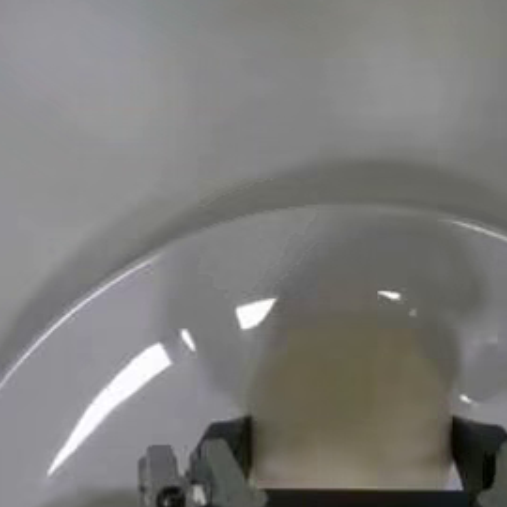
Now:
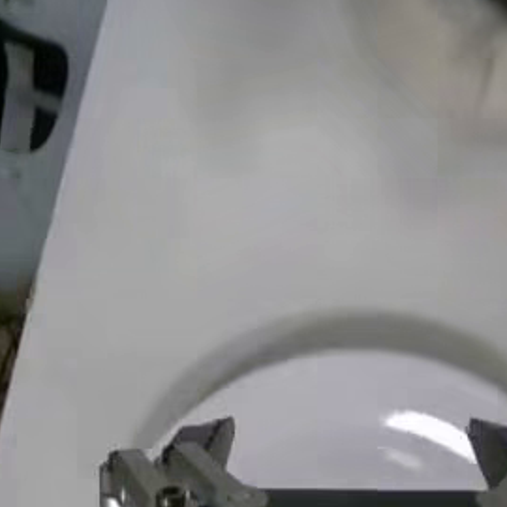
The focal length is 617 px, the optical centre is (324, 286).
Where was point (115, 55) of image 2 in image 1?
out of view
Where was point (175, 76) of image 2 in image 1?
out of view
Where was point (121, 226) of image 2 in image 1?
out of view
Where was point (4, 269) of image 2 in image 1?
out of view
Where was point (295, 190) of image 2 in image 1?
out of view
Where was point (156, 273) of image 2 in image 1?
out of view
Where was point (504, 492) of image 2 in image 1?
on the gripper
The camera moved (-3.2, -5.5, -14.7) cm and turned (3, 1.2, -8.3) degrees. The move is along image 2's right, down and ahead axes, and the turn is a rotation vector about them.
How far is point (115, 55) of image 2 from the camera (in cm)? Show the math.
Same point in image 1: out of view, so can't triangulate
Depth by eye ≈ 40.4 cm
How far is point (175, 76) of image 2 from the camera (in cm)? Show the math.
Same point in image 1: out of view, so can't triangulate
Depth by eye ≈ 40.5 cm
